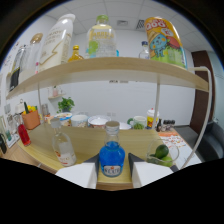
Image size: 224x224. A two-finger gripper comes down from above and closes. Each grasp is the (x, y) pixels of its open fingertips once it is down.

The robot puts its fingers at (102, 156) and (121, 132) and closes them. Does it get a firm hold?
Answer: Yes

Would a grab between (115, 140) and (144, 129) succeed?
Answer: No

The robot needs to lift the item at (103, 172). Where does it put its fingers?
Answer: [[91, 150], [130, 137]]

